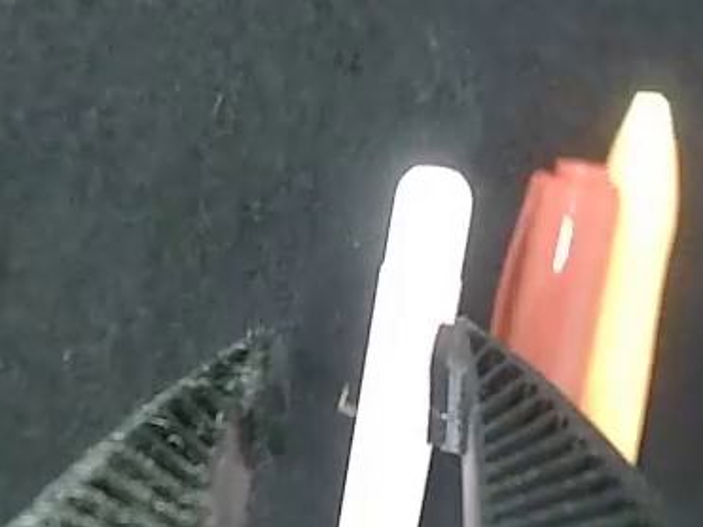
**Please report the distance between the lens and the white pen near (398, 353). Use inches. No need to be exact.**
5 inches.

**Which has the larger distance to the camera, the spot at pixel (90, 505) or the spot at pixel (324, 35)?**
The spot at pixel (324, 35).

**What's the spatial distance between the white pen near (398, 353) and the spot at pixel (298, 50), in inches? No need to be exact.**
2 inches.

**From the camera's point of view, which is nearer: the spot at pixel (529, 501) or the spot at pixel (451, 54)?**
The spot at pixel (529, 501).

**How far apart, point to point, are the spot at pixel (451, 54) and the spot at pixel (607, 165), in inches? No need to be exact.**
1 inch.

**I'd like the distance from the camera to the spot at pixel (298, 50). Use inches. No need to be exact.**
5 inches.

